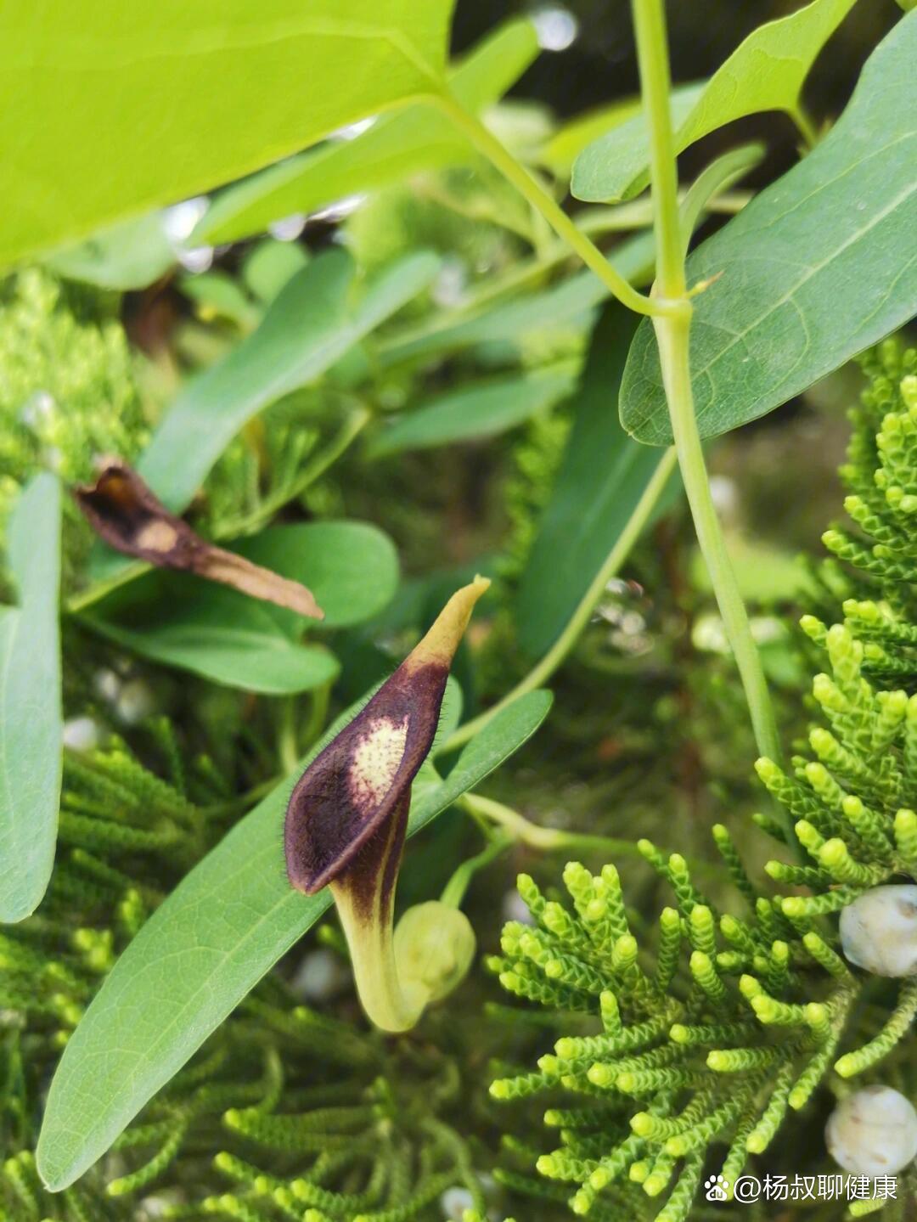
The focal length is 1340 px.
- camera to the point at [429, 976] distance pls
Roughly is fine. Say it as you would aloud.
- Eleven centimetres.
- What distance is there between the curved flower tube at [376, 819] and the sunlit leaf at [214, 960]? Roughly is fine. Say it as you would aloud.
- Two centimetres.
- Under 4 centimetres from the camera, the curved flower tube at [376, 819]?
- No.
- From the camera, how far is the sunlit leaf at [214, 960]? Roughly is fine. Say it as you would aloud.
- Ten centimetres.
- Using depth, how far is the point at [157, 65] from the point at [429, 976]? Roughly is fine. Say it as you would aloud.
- Seven centimetres.
